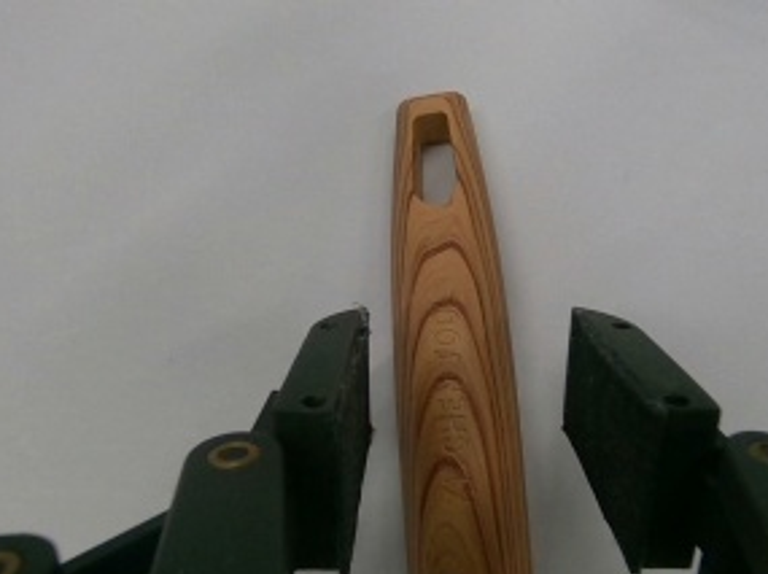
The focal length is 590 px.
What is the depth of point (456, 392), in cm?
10.6
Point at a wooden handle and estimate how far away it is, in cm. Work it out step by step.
Pixel: (462, 470)
Opposite edges: (397, 376), (510, 368)
Span in the image = √((510 - 397)² + (376 - 368)²) = 113 px
Actual span ≈ 2.1 cm
Depth = focal length × actual span / span in the image = 590 × 2.1 / 113 = 11.0 cm
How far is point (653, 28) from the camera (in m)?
0.136
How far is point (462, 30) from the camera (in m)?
0.140
